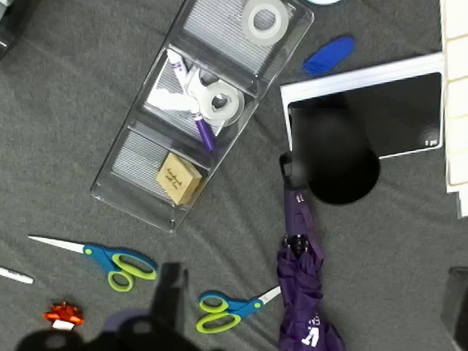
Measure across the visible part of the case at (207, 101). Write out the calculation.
Physical span ≈ 14.2 cm
Opposite edges: (150, 69), (248, 124)
Span in pixels = √((248 - 150)² + (124 - 69)²) = 112 px
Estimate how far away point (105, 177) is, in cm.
69.1
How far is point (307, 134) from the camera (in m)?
0.61
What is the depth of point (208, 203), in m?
0.72
